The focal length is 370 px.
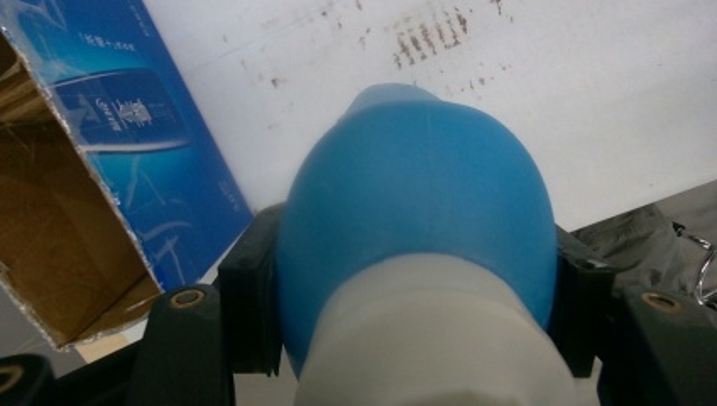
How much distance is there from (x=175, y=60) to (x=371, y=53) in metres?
0.184

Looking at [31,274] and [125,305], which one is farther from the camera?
[125,305]

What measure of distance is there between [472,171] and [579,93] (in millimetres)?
348

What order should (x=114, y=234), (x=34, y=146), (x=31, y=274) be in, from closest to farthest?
(x=31, y=274)
(x=34, y=146)
(x=114, y=234)

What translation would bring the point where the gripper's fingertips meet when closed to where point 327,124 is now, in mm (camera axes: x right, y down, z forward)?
(-41, -85, 248)

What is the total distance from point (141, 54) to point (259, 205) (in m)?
0.169

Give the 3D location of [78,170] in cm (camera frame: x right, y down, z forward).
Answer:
(-24.0, -2.9, 31.1)

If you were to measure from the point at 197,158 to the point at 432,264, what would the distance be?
0.302m

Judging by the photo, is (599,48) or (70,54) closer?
(70,54)

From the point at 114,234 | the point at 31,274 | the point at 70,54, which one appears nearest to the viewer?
the point at 70,54

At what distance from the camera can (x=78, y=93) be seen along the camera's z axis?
21.2 cm

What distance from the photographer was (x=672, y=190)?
379mm

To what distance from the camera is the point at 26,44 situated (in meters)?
0.190

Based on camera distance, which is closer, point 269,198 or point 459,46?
point 459,46

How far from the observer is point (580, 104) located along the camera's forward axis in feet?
1.159

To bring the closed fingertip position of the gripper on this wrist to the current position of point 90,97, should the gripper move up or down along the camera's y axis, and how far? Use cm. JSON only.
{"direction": "up", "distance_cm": 7.2}

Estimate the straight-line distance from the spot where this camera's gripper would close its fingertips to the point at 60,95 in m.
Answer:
0.204

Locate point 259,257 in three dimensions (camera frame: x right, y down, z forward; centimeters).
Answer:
(-2.1, 1.1, 7.7)

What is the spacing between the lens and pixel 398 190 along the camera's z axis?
2.86 inches

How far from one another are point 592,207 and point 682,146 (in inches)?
3.95

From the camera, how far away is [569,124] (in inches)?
14.15

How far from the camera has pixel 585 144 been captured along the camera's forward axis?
0.365 meters

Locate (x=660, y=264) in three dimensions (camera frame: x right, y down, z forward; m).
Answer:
(0.400, 0.081, 0.483)

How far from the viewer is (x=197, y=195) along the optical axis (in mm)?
297

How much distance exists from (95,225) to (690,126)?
1.830 ft

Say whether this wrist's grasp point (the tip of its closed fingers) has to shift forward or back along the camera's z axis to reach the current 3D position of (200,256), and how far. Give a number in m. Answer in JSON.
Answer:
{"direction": "forward", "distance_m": 0.158}

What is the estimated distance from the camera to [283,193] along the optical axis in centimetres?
38.4
